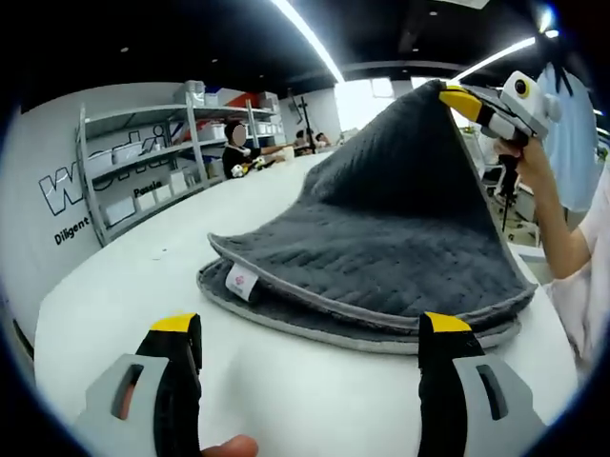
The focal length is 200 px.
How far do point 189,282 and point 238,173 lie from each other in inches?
46.71

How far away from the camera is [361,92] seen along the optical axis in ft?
15.721

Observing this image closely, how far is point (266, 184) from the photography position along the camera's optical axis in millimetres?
793

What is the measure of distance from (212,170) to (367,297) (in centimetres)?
299.5

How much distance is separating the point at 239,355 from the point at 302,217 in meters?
0.193

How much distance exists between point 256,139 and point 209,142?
3.857 ft

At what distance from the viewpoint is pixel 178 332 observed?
0.231ft

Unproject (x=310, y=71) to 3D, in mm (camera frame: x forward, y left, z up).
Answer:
(3944, -37, 3920)

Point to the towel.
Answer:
[381,248]

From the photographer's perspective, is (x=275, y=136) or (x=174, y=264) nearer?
(x=174, y=264)

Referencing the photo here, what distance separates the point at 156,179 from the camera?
84.11 inches

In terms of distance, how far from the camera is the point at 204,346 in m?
0.133

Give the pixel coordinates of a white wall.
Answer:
[58, 201]

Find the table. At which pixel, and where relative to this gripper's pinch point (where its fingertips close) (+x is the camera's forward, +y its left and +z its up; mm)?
(143, 287), offset (101, 253, -40)

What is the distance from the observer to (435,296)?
11.7 cm

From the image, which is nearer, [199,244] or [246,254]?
[246,254]

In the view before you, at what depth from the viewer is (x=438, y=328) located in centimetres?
7.1

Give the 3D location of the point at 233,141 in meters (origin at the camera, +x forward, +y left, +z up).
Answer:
(1.863, 0.776, 0.906)

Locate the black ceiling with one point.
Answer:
(191, 37)

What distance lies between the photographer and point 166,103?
2.071 m

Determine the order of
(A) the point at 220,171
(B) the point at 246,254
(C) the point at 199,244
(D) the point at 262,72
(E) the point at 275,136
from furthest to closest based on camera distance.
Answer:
1. (E) the point at 275,136
2. (D) the point at 262,72
3. (A) the point at 220,171
4. (C) the point at 199,244
5. (B) the point at 246,254
